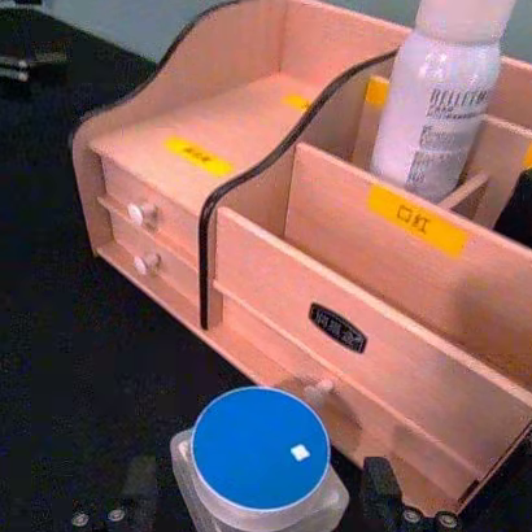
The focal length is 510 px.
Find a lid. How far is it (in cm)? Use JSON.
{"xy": [260, 441], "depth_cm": 19.6}
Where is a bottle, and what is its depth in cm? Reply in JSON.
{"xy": [448, 64], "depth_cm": 20.7}
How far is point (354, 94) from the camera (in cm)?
27.9
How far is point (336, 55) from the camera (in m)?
0.348
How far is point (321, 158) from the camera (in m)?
0.256
